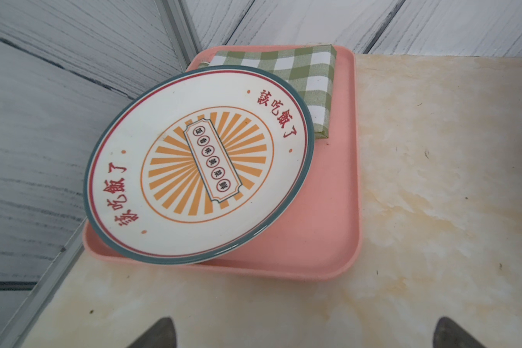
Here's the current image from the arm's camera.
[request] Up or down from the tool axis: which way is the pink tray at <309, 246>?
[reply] down
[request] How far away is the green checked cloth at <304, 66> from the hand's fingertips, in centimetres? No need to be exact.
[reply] roughly 28 cm
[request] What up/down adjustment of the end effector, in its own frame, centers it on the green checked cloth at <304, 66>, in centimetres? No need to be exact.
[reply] 6 cm up
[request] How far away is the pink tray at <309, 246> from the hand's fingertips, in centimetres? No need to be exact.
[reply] roughly 10 cm
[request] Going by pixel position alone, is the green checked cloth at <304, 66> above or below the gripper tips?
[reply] above
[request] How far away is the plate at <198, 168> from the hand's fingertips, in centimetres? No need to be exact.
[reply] roughly 18 cm
